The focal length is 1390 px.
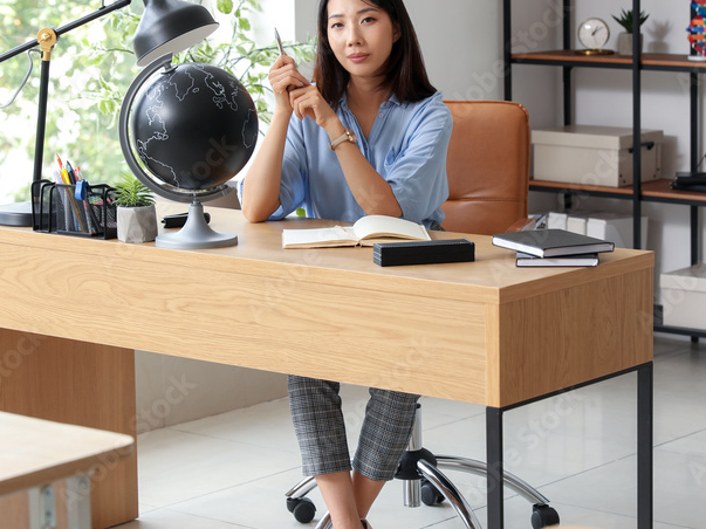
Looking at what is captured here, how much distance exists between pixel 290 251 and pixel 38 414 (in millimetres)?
921

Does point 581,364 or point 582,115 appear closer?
point 581,364

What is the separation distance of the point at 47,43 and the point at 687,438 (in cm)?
211

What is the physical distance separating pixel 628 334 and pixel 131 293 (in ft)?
3.29

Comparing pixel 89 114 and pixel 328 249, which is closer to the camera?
pixel 328 249

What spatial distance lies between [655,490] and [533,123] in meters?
2.26

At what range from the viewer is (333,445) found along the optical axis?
2.93 meters

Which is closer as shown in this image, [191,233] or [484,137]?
[191,233]

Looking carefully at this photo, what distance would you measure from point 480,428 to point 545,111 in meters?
1.77

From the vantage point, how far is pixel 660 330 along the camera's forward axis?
4941mm

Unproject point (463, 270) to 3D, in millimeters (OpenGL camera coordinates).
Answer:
(200, -12, -2523)

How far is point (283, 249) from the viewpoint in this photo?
9.06ft

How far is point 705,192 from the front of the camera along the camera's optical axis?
4832 millimetres

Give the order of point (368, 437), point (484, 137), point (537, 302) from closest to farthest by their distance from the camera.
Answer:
1. point (537, 302)
2. point (368, 437)
3. point (484, 137)

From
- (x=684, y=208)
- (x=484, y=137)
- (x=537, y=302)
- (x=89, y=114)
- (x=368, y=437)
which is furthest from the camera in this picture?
(x=684, y=208)

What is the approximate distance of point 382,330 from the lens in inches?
99.7

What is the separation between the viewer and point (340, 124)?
2.96 m

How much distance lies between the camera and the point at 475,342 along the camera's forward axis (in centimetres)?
240

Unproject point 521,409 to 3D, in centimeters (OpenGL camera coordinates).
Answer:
(53, -45, -437)

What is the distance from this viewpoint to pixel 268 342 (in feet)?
8.84

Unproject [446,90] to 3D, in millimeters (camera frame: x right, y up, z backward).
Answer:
(337, 625, -4999)

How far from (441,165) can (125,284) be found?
0.74 metres

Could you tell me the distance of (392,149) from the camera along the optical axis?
3124 mm
